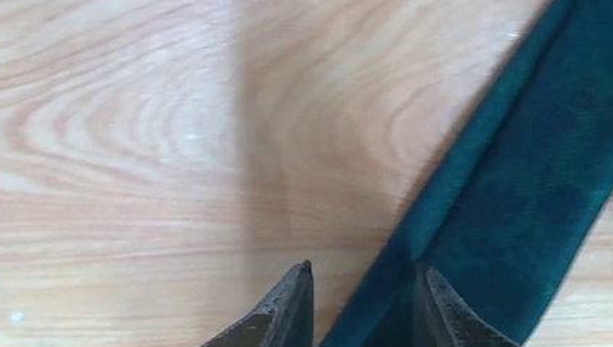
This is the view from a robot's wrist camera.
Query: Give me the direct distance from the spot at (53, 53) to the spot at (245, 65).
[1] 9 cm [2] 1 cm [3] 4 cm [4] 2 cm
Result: [3]
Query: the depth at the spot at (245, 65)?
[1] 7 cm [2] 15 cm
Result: [2]
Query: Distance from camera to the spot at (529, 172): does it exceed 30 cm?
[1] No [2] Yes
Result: [1]
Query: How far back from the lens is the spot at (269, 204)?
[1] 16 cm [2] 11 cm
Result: [1]
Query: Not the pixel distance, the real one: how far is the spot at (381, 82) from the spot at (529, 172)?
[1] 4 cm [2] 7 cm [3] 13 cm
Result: [1]
